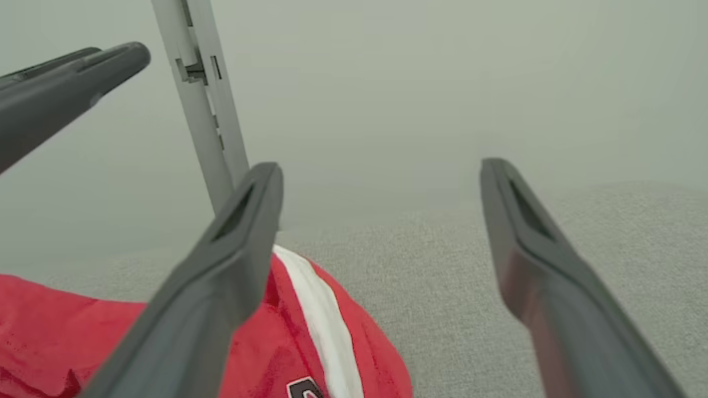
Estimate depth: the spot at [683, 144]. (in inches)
around 32 in

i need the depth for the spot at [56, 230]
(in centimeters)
around 83 cm

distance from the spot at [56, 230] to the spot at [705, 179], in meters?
around 1.11 m

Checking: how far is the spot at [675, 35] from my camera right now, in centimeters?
around 72 cm

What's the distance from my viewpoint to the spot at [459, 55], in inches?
around 28 in

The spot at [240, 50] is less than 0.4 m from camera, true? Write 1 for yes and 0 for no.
0

